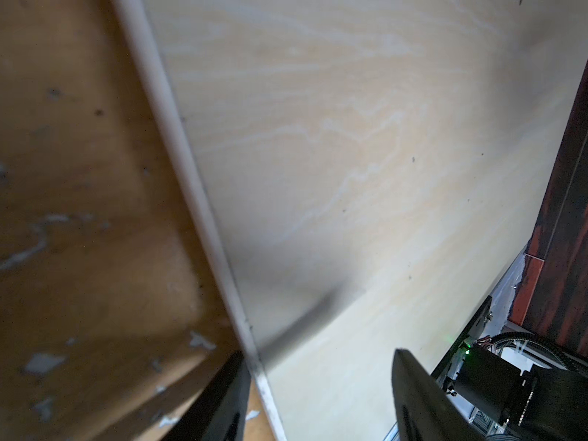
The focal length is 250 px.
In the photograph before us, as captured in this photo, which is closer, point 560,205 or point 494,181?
point 494,181

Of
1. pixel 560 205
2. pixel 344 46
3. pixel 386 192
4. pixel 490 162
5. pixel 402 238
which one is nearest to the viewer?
pixel 344 46

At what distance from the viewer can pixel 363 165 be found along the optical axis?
0.091 metres

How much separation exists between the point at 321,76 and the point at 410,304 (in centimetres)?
14.9

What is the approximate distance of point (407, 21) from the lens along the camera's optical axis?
8.3cm

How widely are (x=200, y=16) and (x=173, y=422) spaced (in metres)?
0.111

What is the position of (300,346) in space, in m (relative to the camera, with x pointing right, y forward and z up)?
(0.004, 0.111, -0.053)

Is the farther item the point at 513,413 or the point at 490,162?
the point at 513,413

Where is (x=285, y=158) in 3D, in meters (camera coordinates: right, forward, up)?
(-0.002, 0.074, 0.017)

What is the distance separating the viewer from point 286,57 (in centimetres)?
6.5

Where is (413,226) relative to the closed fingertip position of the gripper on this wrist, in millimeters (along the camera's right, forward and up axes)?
(56, 35, 48)

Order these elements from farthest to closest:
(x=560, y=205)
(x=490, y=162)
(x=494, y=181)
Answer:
1. (x=560, y=205)
2. (x=494, y=181)
3. (x=490, y=162)

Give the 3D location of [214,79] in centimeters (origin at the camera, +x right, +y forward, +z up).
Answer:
(-1.8, 5.9, 3.0)

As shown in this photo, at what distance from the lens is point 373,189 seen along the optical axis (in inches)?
3.89

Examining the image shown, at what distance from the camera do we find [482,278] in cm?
29.1

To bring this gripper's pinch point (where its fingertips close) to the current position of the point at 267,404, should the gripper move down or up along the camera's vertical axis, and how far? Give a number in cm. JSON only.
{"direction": "down", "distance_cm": 2.6}

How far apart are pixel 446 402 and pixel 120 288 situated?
0.091 m

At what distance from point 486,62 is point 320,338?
0.161 metres

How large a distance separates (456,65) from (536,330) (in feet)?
2.320

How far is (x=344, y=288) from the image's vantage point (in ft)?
0.374

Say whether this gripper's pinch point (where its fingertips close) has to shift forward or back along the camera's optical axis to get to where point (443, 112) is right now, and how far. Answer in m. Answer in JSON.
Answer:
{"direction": "forward", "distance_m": 0.019}

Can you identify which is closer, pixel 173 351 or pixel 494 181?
pixel 173 351

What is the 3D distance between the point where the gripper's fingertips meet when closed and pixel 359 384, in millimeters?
85

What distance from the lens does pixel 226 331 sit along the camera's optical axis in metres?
0.090

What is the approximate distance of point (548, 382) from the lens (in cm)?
23.6

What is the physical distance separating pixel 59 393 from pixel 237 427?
49 millimetres

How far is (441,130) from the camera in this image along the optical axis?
0.384ft
